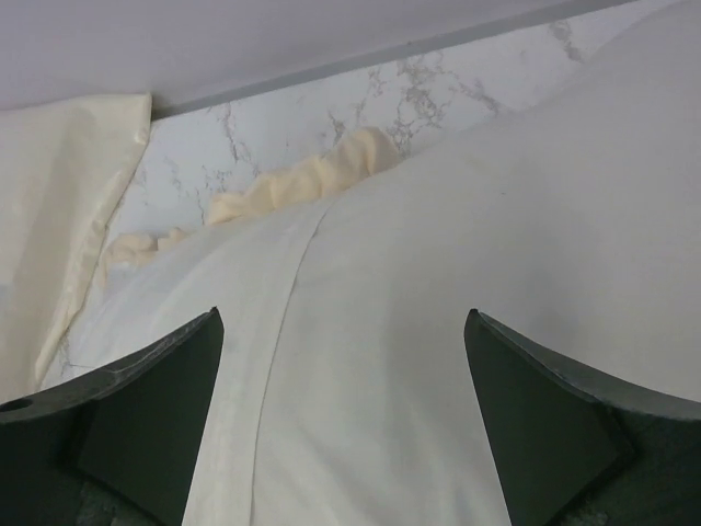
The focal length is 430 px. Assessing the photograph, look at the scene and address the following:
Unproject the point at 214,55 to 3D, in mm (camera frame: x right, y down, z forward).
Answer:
(-175, -271, 552)

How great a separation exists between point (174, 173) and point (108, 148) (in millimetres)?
128

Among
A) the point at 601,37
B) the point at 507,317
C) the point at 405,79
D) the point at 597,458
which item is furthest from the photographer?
the point at 405,79

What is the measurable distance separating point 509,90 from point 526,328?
0.303m

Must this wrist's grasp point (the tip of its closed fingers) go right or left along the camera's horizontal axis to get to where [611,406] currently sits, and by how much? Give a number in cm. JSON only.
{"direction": "right", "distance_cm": 4.6}

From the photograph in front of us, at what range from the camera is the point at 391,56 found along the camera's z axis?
1.713 ft

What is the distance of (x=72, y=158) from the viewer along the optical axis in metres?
0.622

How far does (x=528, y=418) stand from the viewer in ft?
0.329

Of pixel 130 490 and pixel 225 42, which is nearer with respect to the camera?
pixel 130 490

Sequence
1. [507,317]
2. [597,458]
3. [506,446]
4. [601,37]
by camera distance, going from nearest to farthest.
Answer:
[597,458]
[506,446]
[507,317]
[601,37]

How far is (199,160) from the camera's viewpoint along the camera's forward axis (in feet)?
1.936

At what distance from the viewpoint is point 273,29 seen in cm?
50.7

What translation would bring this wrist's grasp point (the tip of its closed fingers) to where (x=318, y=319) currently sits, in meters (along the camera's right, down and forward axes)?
(-0.017, 0.015, 0.126)

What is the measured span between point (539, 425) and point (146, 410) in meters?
0.087

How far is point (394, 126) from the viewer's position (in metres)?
0.491

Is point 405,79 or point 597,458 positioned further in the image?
point 405,79

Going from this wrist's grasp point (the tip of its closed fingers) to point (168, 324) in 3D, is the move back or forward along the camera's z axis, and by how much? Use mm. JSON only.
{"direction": "forward", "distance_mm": 176}

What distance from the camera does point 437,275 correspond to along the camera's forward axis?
274mm

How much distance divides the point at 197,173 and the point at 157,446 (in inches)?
21.13

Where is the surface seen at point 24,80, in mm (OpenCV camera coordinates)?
(-474, -269, 621)

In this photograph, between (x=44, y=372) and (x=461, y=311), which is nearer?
(x=461, y=311)

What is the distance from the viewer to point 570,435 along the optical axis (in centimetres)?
8.1

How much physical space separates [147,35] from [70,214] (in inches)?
10.86

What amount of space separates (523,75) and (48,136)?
2.127ft

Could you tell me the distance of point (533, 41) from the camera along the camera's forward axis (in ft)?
1.505

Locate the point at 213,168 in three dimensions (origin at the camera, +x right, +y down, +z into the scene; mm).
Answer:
(-183, -129, 576)

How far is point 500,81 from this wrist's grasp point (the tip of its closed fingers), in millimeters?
413
